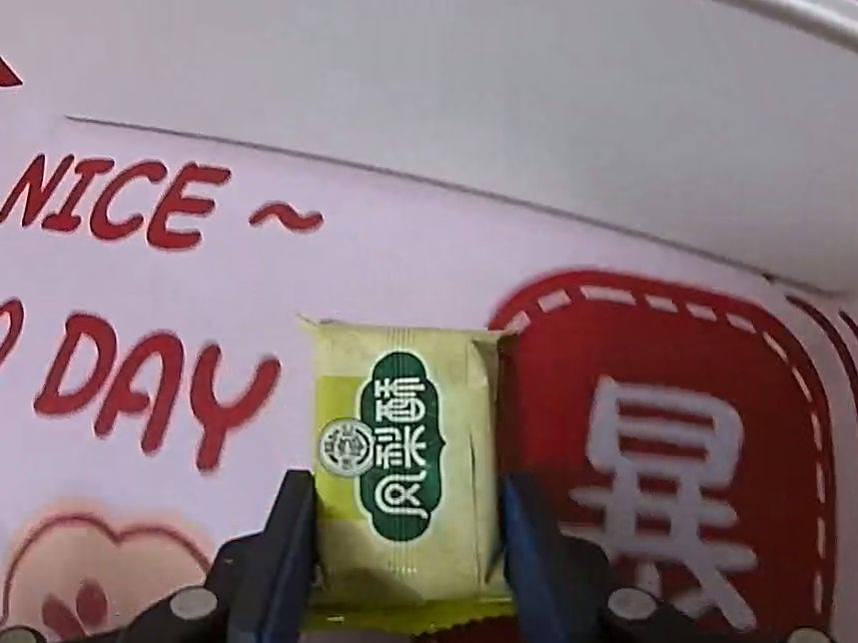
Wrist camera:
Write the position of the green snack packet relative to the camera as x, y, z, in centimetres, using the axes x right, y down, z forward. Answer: (-0.1, 2.3, 11.5)
